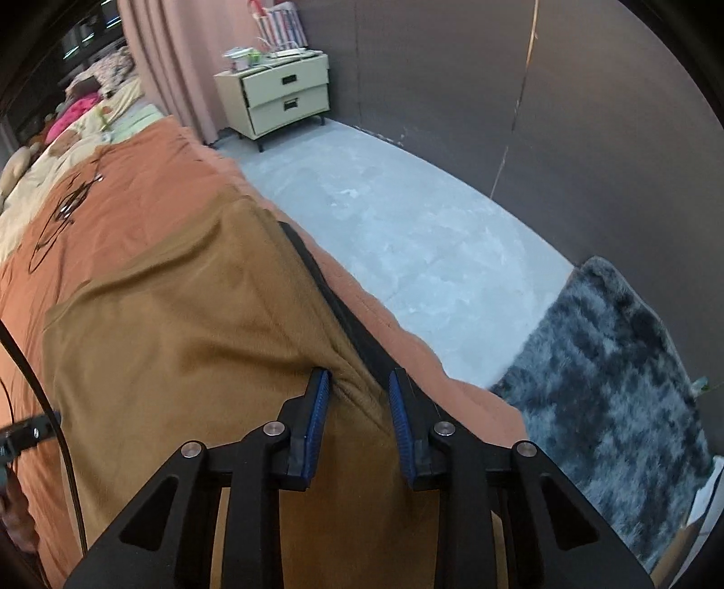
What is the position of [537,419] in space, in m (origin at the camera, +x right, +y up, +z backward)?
(0.455, -0.295, -0.587)

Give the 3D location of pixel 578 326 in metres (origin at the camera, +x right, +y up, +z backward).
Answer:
(0.684, -0.070, -0.698)

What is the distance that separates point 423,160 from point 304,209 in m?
0.572

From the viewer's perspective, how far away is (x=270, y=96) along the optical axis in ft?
3.288

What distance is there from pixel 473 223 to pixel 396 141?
1.938 feet

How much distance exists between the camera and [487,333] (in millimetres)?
710

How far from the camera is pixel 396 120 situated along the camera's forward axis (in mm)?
1087

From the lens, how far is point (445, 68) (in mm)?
739

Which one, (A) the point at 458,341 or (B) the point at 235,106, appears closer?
(A) the point at 458,341

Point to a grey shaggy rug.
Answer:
[611,385]

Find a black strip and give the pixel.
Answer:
[344, 308]

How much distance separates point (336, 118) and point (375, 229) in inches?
34.84

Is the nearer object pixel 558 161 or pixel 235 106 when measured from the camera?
pixel 558 161

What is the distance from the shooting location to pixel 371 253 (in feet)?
2.793

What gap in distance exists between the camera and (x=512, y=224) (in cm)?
91.2

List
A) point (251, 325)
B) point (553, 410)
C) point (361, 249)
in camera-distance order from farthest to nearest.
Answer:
point (361, 249) → point (553, 410) → point (251, 325)

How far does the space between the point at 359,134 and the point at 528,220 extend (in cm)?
88.6

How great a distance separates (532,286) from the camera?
0.778m

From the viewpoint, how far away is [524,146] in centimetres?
76.7
